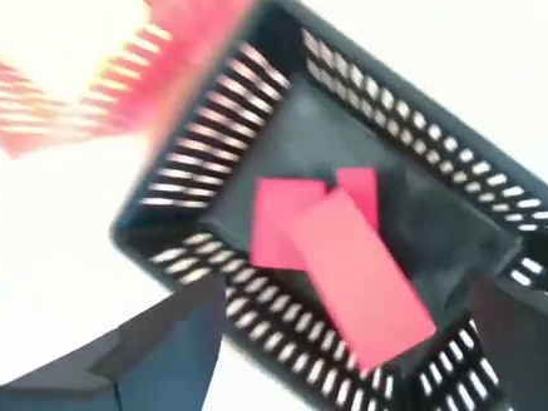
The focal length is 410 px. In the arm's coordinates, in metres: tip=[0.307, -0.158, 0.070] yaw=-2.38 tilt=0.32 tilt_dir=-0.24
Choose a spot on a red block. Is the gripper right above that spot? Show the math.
Red block: pixel (370, 300)
Going straight down, the gripper lands at: (360, 265)
Offset right in the picture ≈ 0.004 m
Offset up in the picture ≈ -0.012 m
Picture right, in the arm's axes = (cos(yaw), sin(yaw)) = (cos(-2.38), sin(-2.38)) = (-0.724, -0.690)
Picture up, in the arm's axes = (-sin(yaw), cos(yaw)) = (0.690, -0.724)
Move = offset right × picture right + offset up × picture up = 0.004 × (-0.724, -0.690) + (-0.012) × (0.690, -0.724) = (-0.011, 0.006) m
New position = tip + move = (0.307, -0.158) + (-0.011, 0.006) = (0.296, -0.152) m
Distance to move = √((-0.011)² + 0.006²) = 0.013 m
Lined up (within 0.02 m)? 0.013 < 0.02, so yes
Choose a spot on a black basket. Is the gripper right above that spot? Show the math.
Black basket: pixel (301, 107)
Going straight down, the gripper lands at: (360, 265)
Offset right in the picture ≈ -0.031 m
Offset up in the picture ≈ 0.065 m
Picture right, in the arm's axes = (cos(yaw), sin(yaw)) = (cos(-2.38), sin(-2.38)) = (-0.724, -0.690)
Picture up, in the arm's axes = (-sin(yaw), cos(yaw)) = (0.690, -0.724)
Move = offset right × picture right + offset up × picture up = -0.031 × (-0.724, -0.690) + 0.065 × (0.690, -0.724) = (0.067, -0.026) m
New position = tip + move = (0.307, -0.158) + (0.067, -0.026) = (0.374, -0.184) m
Distance to move = √(0.067² + (-0.026)²) = 0.072 m
Lined up (within 0.02 m)? 0.072 ≥ 0.02, so no
